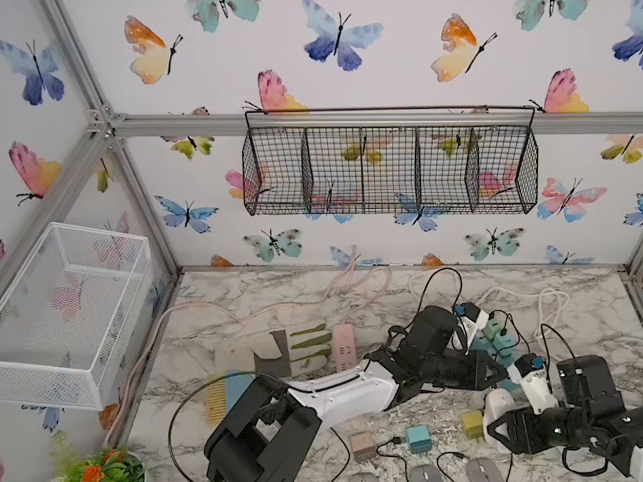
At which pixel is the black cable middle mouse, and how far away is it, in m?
(463, 455), 0.918 m
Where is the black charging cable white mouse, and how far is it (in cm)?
(347, 459), 91.7 cm
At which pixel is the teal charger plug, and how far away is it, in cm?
(419, 439), 91.8 cm
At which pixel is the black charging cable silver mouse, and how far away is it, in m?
(396, 439), 0.942 m
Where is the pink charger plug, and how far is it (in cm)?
(363, 443), 92.2 cm
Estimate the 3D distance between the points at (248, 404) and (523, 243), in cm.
89.5
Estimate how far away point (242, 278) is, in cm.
122.0
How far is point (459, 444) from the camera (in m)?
0.939
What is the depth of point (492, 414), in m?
0.815
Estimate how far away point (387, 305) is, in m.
1.161
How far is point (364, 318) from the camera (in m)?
1.135
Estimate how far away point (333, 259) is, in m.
1.259
